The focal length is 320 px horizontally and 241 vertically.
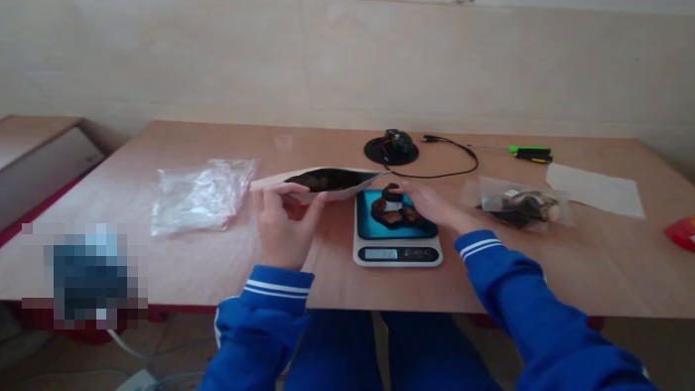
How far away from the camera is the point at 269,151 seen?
2.300 feet

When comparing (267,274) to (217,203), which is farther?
(217,203)

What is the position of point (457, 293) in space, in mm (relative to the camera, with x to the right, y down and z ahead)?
(155, 178, 467)

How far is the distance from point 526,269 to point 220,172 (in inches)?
21.21

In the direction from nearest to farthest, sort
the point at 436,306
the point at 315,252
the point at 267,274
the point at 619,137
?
the point at 267,274 < the point at 436,306 < the point at 315,252 < the point at 619,137

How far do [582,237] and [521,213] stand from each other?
131 millimetres

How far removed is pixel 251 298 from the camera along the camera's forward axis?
0.349m

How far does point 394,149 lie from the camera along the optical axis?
679mm

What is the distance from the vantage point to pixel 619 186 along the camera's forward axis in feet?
2.006

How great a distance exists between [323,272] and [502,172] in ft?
1.449

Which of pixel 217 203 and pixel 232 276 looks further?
pixel 217 203

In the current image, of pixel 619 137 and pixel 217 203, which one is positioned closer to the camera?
pixel 217 203

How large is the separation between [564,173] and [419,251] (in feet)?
1.365

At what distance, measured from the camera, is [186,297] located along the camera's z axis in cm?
47.5

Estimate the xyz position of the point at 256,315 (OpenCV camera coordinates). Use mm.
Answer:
(-79, 139, 317)

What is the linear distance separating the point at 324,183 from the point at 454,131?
38.9 centimetres

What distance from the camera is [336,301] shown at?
46.4cm

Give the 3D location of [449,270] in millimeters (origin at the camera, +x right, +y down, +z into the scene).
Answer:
(152, 146, 490)

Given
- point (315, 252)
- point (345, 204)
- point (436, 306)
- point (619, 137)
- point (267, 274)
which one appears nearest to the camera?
point (267, 274)

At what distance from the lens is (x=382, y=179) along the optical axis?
60.9 cm

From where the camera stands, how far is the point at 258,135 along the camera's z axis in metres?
0.736

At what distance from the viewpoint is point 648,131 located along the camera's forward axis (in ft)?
2.228

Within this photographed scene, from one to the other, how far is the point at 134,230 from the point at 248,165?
0.230 metres
